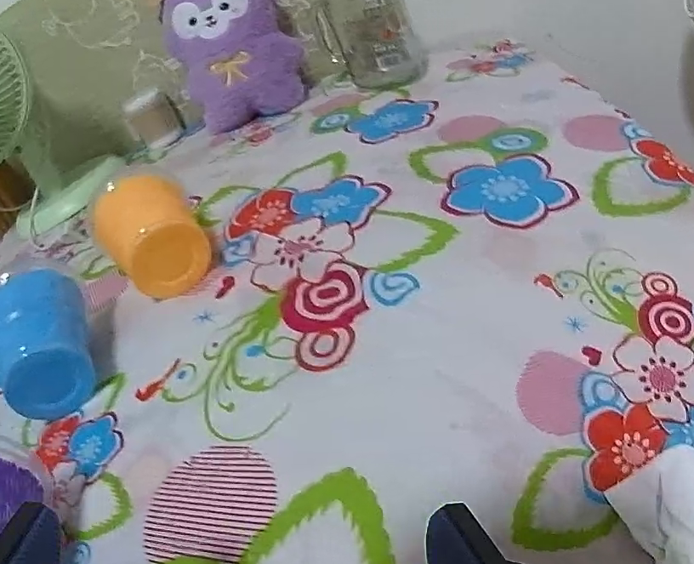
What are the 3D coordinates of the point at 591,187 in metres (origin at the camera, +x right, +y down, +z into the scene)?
(0.143, -0.058, 0.279)

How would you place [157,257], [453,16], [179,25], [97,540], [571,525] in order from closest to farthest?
[571,525]
[97,540]
[157,257]
[179,25]
[453,16]

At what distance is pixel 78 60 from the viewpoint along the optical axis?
605 mm

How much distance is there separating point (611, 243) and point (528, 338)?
0.077 meters

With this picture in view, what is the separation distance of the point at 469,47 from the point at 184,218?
44.1 cm

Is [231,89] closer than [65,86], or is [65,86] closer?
[231,89]

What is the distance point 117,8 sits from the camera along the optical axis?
57.2cm

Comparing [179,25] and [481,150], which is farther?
[179,25]

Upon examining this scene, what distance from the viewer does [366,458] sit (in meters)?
0.183

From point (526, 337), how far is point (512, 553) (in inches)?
3.63

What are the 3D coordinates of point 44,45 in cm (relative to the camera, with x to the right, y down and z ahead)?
(-39.0, -34.9, 58.5)

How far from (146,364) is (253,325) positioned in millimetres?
65

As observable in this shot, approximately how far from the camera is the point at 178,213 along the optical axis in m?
0.306

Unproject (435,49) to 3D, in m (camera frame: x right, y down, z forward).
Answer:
(0.119, -0.289, 0.603)

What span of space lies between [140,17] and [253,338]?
54.0 cm

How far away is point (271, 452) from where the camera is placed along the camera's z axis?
0.197 m

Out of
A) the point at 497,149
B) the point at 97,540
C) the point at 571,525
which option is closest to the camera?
the point at 571,525

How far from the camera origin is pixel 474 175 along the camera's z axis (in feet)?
1.063

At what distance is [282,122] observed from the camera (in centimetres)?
54.1

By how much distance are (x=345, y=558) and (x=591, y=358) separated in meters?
0.119

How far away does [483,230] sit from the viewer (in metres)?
0.273

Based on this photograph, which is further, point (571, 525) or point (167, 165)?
point (167, 165)

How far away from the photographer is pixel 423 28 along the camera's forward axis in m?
0.610
